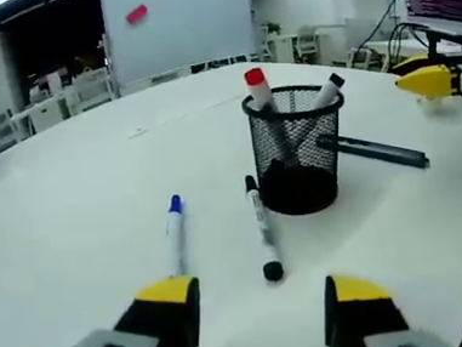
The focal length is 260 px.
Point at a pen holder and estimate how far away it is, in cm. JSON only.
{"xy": [296, 169], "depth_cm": 20.5}
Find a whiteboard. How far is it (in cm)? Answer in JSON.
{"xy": [197, 22], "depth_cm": 124.6}
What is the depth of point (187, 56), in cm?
128.6
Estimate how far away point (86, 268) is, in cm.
17.9
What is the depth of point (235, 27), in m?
1.388
